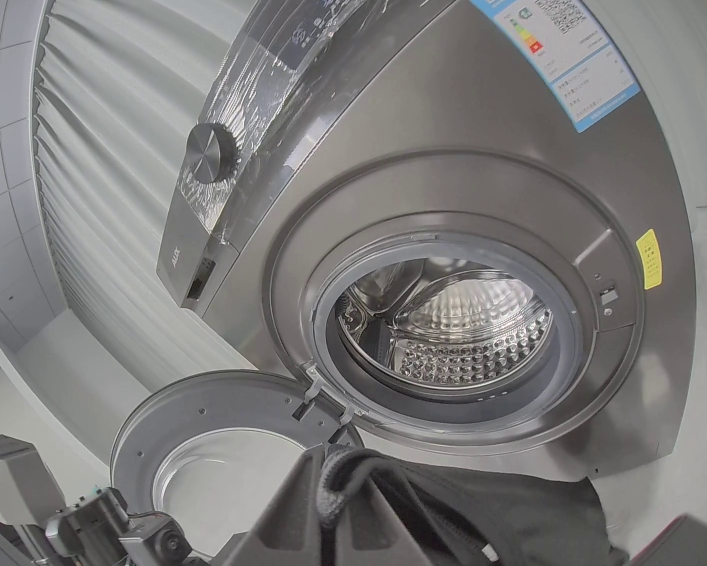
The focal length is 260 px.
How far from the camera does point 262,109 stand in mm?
186

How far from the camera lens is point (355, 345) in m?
0.433

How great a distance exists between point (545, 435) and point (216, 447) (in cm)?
49.6

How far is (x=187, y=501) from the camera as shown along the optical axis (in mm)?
274

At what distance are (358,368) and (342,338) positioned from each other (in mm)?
64

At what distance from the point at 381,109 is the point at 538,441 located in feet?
1.512

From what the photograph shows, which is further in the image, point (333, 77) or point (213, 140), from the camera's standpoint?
point (213, 140)

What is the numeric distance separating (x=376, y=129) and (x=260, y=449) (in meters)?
0.429

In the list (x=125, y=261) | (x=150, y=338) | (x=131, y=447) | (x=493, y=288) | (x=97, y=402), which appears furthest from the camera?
(x=97, y=402)

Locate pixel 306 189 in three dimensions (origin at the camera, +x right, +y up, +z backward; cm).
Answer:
(-4.0, 8.4, -22.3)

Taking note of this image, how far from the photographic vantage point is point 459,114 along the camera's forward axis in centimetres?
15.9

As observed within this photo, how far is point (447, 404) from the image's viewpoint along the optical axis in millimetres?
404

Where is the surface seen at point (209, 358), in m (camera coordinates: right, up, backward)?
(-0.977, -0.502, -1.555)

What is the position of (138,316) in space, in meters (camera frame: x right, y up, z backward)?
(-1.730, -0.236, -1.667)

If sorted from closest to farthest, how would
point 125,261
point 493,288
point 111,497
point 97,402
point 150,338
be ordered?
point 111,497
point 493,288
point 125,261
point 150,338
point 97,402

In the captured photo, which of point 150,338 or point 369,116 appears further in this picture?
point 150,338

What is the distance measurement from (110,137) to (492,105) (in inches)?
59.13

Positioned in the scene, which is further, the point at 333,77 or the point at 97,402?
the point at 97,402

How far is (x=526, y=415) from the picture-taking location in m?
0.292

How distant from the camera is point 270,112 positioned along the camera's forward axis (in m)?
0.184

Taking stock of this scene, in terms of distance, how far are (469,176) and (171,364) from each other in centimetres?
258.7

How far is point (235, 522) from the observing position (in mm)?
295

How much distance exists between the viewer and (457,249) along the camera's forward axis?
0.216m
